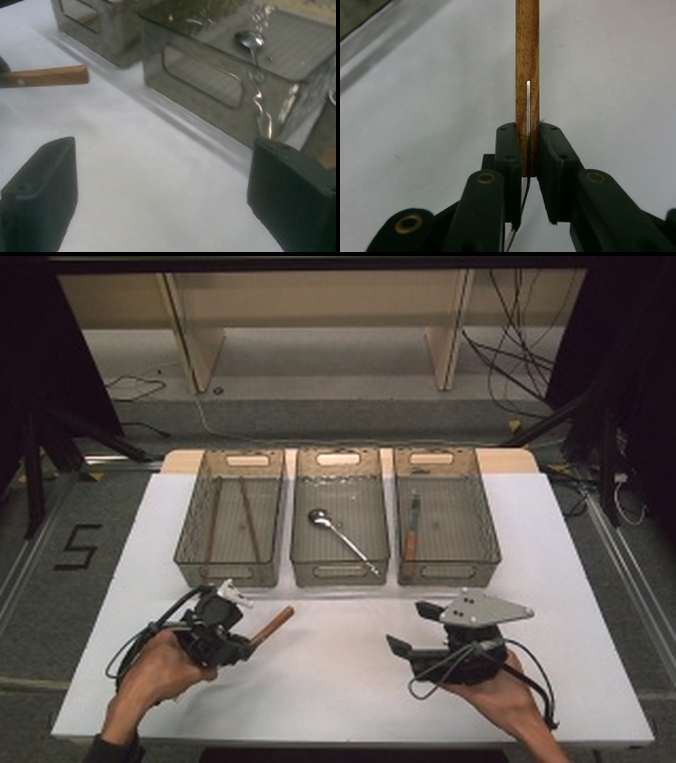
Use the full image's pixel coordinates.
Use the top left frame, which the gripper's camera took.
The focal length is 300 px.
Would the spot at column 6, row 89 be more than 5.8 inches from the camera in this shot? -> yes
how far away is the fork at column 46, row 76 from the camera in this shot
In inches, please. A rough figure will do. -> 10 inches
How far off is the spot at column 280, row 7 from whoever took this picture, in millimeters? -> 443 millimeters
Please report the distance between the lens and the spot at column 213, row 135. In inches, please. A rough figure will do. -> 11 inches
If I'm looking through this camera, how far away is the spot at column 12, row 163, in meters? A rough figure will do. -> 0.24 meters
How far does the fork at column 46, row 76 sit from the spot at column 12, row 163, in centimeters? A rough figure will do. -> 8 centimeters
